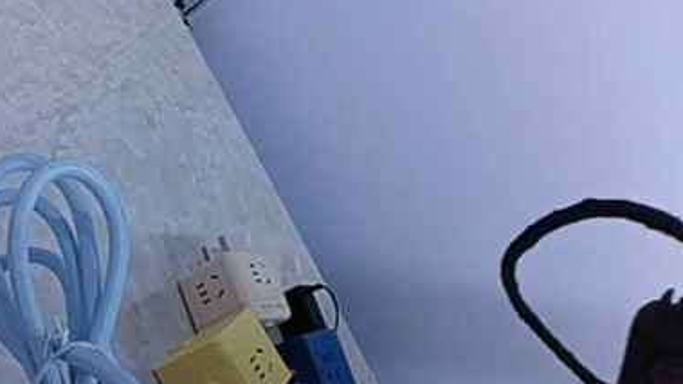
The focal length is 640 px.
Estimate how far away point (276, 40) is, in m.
0.769
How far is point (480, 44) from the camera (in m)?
0.666
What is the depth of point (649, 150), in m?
0.605
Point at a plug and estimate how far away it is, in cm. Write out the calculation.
Pixel: (233, 282)
Edges: (185, 304), (271, 271)
Size in the image = √((271 - 185)² + (304 - 271)²) = 92 px
Physical size ≈ 6.9 cm
Distance from the camera = focal length · physical size / size in the image = 640 · 6.9 / 92 = 48.0 cm
